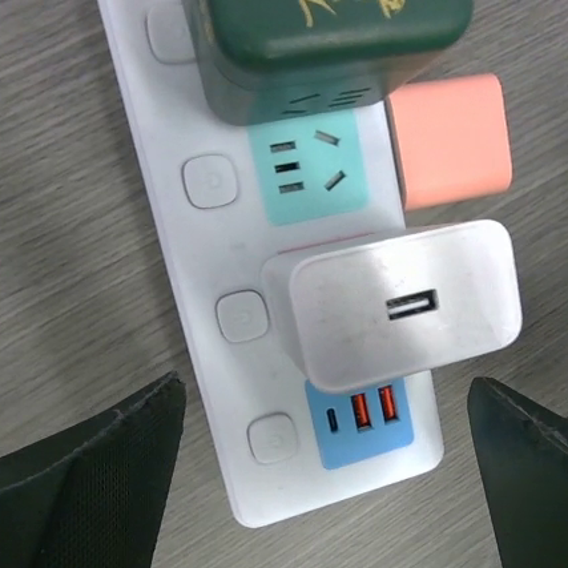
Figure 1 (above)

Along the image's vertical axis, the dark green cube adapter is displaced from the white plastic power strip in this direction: up.
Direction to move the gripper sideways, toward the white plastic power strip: left.
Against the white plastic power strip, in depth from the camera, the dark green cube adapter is closer.
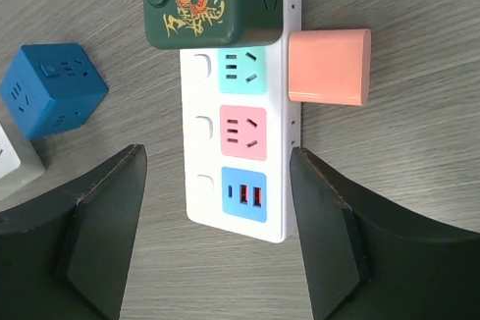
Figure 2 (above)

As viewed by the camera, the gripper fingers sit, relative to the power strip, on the left.
